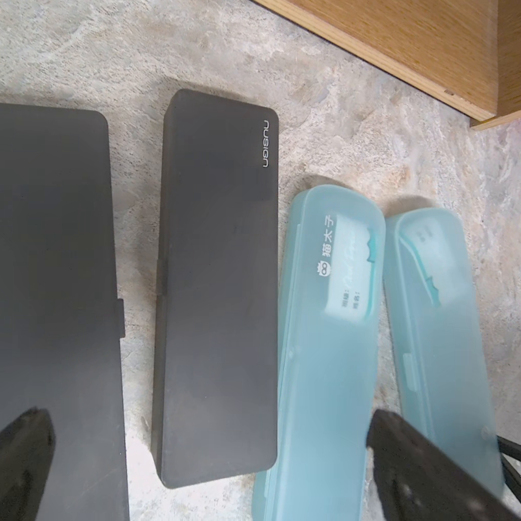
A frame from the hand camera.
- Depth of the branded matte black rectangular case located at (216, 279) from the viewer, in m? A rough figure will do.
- 0.19 m
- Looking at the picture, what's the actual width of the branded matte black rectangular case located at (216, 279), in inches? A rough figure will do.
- 3 in
